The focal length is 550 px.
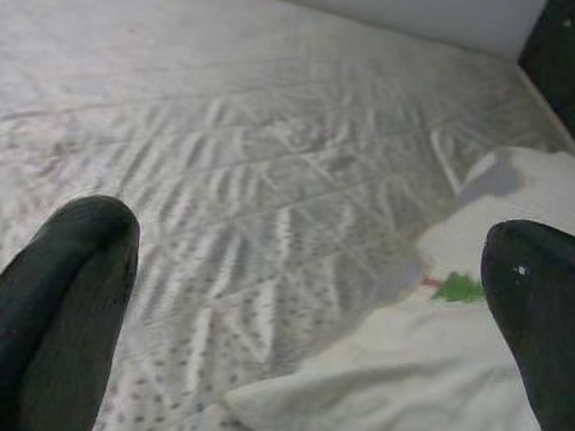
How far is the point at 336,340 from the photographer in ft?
1.409

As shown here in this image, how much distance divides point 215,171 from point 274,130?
6.12 inches

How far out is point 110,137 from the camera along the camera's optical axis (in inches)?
27.57

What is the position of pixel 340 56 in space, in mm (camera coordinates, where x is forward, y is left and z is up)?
(1111, -109, 324)

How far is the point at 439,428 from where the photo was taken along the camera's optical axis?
364 millimetres

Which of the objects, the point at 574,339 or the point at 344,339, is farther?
the point at 344,339

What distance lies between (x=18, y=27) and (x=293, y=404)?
0.787 metres

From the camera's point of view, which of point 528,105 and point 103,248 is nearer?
point 103,248

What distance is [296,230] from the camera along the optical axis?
0.649 m

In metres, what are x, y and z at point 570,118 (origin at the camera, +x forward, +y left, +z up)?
(1.080, -0.561, 0.192)

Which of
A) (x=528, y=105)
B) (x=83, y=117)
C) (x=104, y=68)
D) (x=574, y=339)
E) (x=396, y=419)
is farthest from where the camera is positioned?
(x=528, y=105)

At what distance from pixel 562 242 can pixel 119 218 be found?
72 mm

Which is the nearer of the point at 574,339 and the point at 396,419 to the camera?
the point at 574,339

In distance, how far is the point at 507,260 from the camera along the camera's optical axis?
0.312 feet

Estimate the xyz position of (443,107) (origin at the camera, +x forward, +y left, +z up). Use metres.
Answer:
(1.036, -0.297, 0.205)

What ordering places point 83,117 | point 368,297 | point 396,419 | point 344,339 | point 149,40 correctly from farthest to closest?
point 149,40 > point 83,117 > point 368,297 > point 344,339 > point 396,419

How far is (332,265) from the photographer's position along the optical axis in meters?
0.617

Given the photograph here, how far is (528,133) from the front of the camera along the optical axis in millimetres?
1038

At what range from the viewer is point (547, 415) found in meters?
0.084

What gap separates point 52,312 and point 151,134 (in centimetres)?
69.1

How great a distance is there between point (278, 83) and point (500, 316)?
880 mm

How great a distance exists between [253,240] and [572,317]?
0.547 metres

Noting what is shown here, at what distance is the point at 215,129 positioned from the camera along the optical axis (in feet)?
2.553
